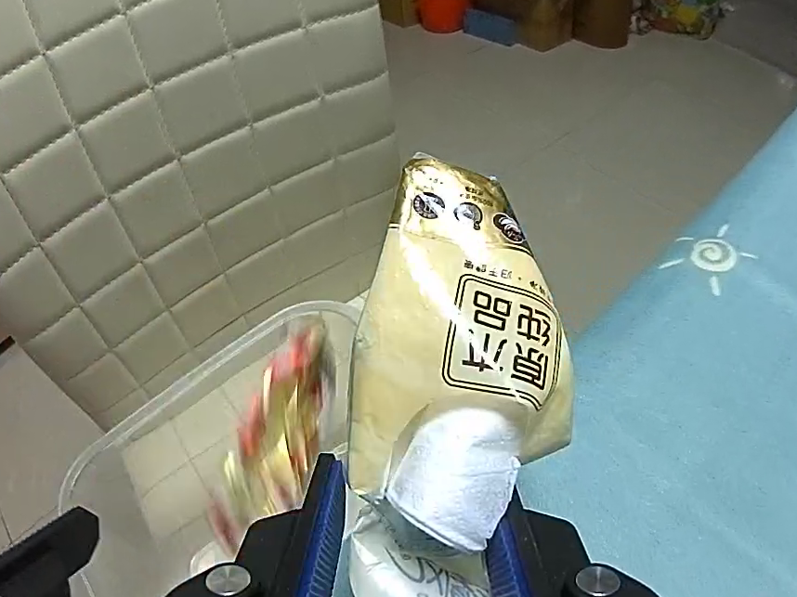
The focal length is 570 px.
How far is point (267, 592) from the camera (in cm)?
7.7
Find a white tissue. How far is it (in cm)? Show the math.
Pixel: (451, 486)
Edges: (426, 533), (493, 409)
Span in pixels = √((493 − 426)² + (533 − 409)²) = 141 px
Real span ≈ 2.5 cm
Distance = focal length × real span ÷ span in pixels = 570 × 2.5 ÷ 141 = 10.1 cm
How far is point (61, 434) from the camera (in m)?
1.080
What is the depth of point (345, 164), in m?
0.504
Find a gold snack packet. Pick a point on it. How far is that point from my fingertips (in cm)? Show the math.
Where the fingertips would meet: pixel (411, 496), depth ≈ 12.9 cm
Gold snack packet: pixel (462, 323), depth ≈ 10.3 cm
Forward = object depth − fingertip depth = 10.3 − 12.9 = -2.6 cm
Right of the fingertips ≈ 0.9 cm
Down from the fingertips ≈ -3.9 cm
Total distance = √(forward² + right² + down²) = √((-2.6)² + 0.9² + (-3.9)²) = 4.8 cm
